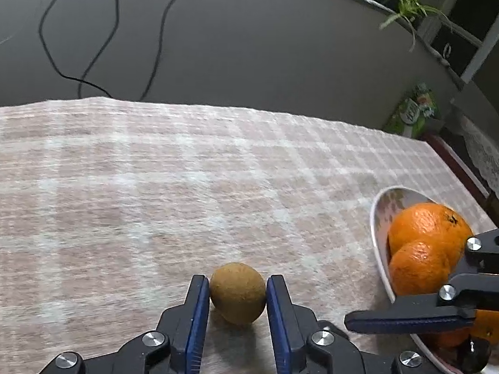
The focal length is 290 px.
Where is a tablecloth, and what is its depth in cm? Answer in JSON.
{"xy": [78, 202], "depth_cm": 14.4}
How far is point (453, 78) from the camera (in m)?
0.838
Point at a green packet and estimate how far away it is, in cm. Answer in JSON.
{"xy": [414, 112], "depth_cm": 81.0}
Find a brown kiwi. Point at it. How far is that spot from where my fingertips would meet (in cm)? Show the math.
Where the fingertips would meet: at (238, 285), depth ≈ 13.1 cm
Brown kiwi: at (237, 293), depth ≈ 11.7 cm
Ahead = object depth − fingertip depth = 11.7 − 13.1 = -1.4 cm
Right of the fingertips ≈ 0.0 cm
Down from the fingertips ≈ 0.0 cm
Straight-line distance = √(ahead² + right² + down²) = √((-1.4)² + 0.0² + 0.0²) = 1.4 cm
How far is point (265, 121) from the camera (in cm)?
27.8
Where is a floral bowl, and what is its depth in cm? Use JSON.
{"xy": [379, 221], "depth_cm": 18.6}
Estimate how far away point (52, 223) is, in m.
0.130
